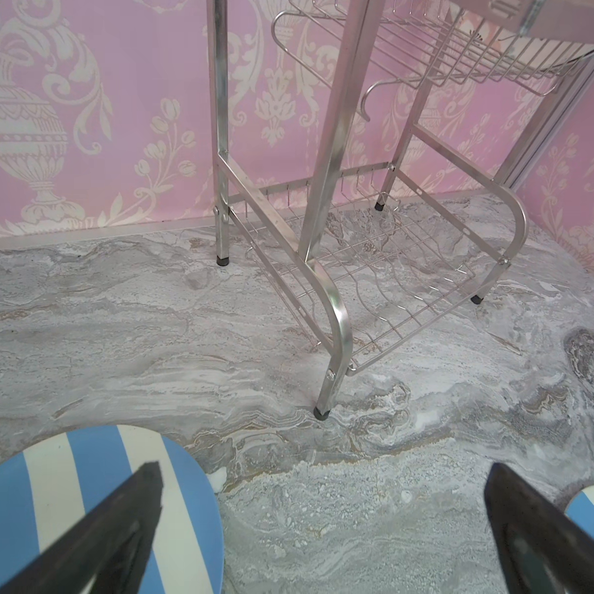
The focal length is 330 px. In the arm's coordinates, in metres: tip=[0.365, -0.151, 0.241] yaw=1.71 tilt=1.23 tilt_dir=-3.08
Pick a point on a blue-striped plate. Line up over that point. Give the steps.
Blue-striped plate: pixel (27, 502)
Going straight down, the gripper lands at: (252, 576)
Gap right in the picture ≈ -0.174 m
Gap up in the picture ≈ 0.039 m
Picture right, in the arm's axes = (cos(yaw), sin(yaw)) = (cos(1.71), sin(1.71)) = (-0.139, 0.990)
Picture up, in the arm's axes = (-sin(yaw), cos(yaw)) = (-0.990, -0.139)
Move = gap right × picture right + gap up × picture up = -0.174 × (-0.139, 0.990) + 0.039 × (-0.990, -0.139) = (-0.014, -0.178) m
Target = tip + move = (0.365, -0.151) + (-0.014, -0.178) = (0.351, -0.329) m
Distance to move = √((-0.014)² + (-0.178)²) = 0.179 m
Lined up already (within 0.02 m)? 0.179 ≥ 0.02, so no
